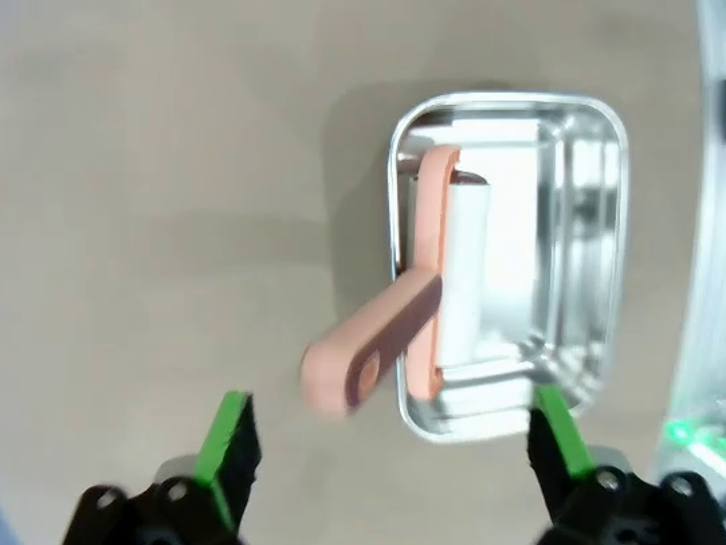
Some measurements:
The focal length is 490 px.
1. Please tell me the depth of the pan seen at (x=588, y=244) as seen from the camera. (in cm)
26.8
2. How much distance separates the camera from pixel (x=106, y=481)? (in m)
0.310
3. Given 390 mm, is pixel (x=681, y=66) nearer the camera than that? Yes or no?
Yes
